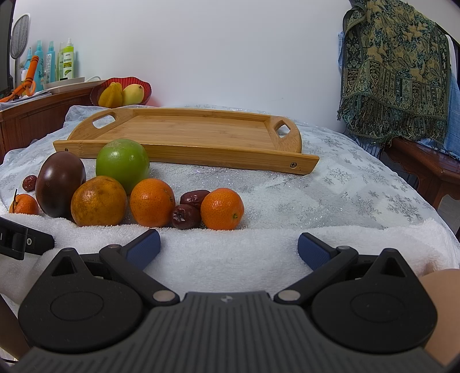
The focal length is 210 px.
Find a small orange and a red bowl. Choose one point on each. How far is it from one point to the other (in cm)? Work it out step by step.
Small orange: pixel (222, 207), depth ≈ 16.1 cm
Red bowl: pixel (96, 93), depth ≈ 58.7 cm
Offset across the image ≈ 55.4 cm
Depth offset = 58.7 − 16.1 = 42.6 cm
Distance = √(offset across the image² + depth offset²) = √(55.4² + 42.6²) = 69.9 cm
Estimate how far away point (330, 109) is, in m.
0.73
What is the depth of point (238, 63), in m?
0.69
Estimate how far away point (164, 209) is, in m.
0.16
